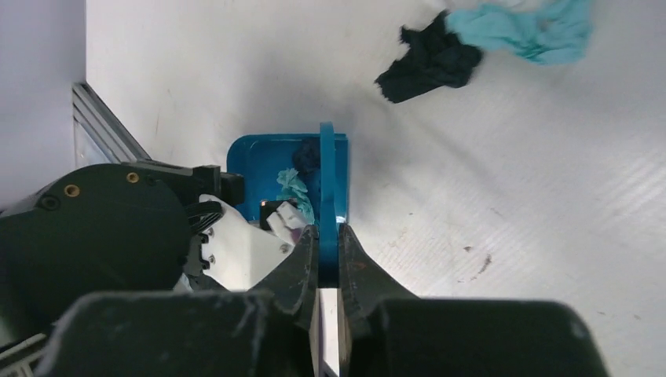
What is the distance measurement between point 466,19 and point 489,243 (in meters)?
0.15

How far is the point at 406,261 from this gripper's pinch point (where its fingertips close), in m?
0.15

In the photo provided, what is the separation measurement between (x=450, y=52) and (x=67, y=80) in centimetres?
66.9

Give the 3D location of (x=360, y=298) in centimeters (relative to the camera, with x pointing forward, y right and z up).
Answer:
(7.1, 0.6, -2.3)

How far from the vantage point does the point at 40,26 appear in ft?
1.67

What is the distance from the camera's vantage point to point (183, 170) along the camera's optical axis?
23.0cm

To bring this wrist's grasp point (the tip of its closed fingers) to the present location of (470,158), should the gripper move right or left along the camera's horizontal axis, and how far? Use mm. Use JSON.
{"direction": "right", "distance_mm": 95}

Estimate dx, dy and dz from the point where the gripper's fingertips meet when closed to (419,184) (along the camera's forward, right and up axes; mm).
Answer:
(106, 68, 22)

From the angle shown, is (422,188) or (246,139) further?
(246,139)

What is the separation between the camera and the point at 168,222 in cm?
14.2

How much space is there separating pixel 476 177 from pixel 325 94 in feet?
0.45

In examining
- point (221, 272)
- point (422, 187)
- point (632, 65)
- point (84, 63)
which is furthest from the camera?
point (84, 63)

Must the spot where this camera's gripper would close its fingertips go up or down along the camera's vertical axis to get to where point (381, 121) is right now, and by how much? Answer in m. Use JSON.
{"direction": "up", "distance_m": 0.070}

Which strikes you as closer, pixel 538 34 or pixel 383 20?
pixel 538 34

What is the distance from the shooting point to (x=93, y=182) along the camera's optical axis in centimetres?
12.2

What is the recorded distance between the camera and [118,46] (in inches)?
18.05

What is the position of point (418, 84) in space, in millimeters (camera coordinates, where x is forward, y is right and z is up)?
(224, 58, 70)

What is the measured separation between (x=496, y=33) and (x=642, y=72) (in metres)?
0.07

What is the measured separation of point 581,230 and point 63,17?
713mm

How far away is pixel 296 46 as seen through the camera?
0.29 m

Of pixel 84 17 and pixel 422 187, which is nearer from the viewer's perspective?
pixel 422 187

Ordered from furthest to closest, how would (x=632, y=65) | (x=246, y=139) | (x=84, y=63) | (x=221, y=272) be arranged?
(x=84, y=63) → (x=246, y=139) → (x=221, y=272) → (x=632, y=65)

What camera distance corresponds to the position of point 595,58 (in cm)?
17.7

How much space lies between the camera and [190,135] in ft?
1.36

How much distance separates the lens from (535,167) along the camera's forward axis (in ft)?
0.68

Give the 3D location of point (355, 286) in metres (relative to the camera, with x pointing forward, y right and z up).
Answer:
(0.080, 0.006, -0.023)

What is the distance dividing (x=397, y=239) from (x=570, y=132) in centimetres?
14.2
